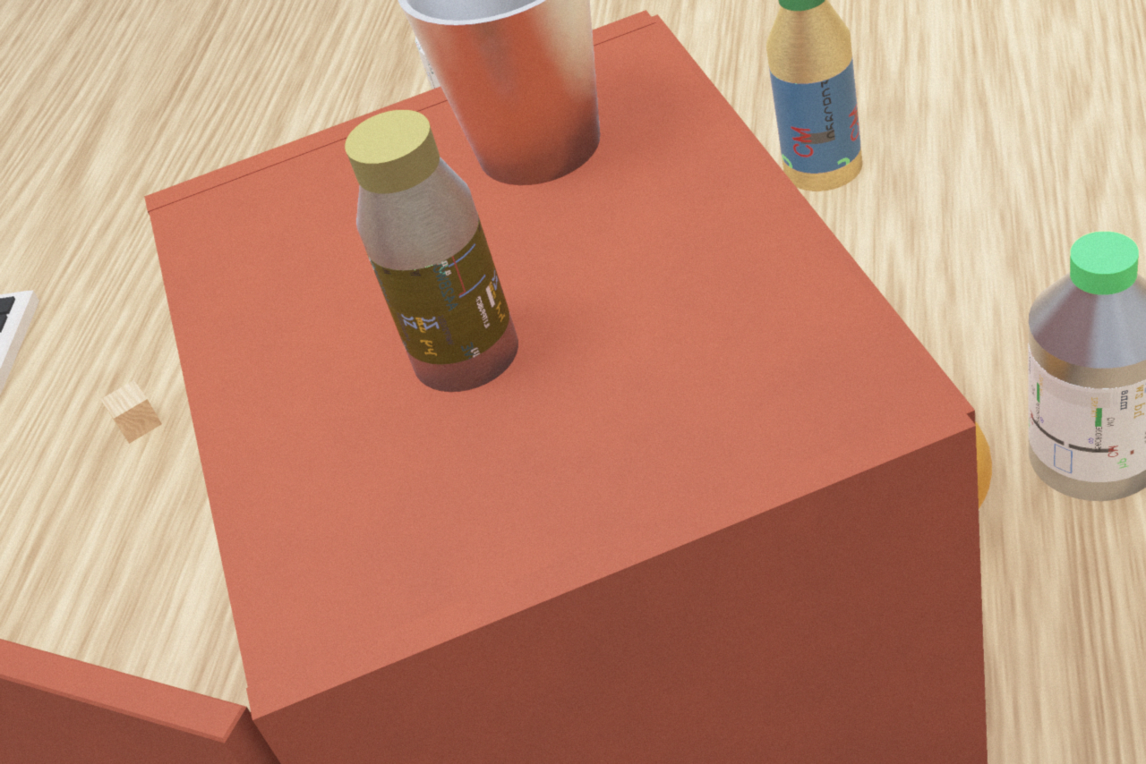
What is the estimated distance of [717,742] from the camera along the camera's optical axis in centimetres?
57.8

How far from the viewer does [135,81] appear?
4.212 feet

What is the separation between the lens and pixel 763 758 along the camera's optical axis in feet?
1.954

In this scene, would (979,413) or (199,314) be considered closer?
(199,314)

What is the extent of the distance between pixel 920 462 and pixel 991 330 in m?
0.385

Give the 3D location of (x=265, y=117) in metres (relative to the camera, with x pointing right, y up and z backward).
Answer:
(-0.244, 0.210, -1.200)

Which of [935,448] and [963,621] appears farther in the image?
[963,621]

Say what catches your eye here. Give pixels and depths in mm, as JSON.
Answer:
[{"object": "bottle", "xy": [1090, 373], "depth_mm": 709}]

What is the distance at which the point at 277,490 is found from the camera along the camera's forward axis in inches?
21.87

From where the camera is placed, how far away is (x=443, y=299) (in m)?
0.540

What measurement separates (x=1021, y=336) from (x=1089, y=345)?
0.518 ft

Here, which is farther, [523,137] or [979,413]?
[979,413]

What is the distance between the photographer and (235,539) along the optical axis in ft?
1.780

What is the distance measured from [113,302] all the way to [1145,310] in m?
0.696

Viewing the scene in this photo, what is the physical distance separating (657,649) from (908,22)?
2.335 ft

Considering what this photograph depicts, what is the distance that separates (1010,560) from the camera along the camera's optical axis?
75.6cm

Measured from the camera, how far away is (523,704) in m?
0.524

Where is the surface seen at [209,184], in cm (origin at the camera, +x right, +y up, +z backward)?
(-17.0, 9.2, -70.7)
